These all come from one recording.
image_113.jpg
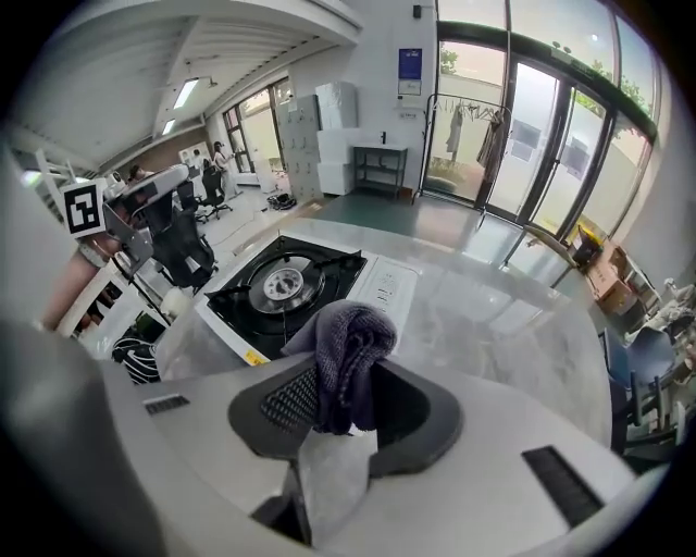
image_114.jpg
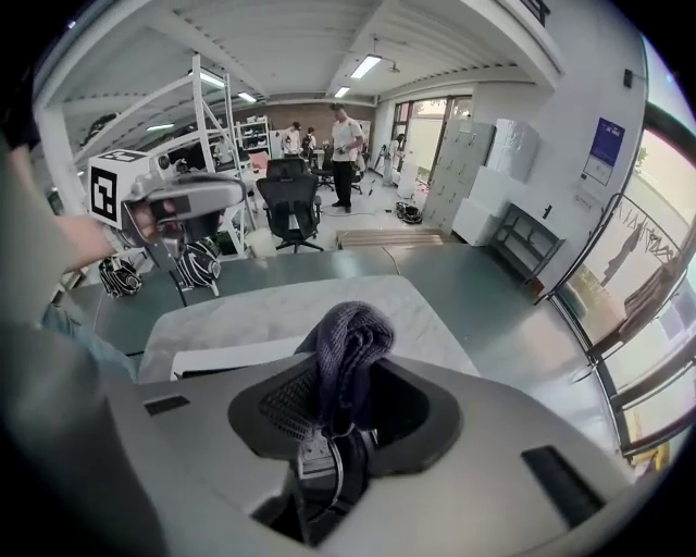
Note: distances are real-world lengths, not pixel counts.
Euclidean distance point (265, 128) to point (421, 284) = 6.41 m.
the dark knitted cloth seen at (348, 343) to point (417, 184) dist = 4.19 m.
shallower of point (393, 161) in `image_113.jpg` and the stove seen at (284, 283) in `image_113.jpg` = The stove seen at (284, 283) in `image_113.jpg`.
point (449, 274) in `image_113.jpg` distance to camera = 0.37 m.
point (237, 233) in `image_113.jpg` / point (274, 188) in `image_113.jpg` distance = 1.75 m.
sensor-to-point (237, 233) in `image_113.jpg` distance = 2.43 m.
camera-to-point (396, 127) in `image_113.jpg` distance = 1.75 m.
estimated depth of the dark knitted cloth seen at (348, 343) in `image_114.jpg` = 0.09 m.
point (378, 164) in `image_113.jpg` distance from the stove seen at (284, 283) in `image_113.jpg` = 2.54 m.
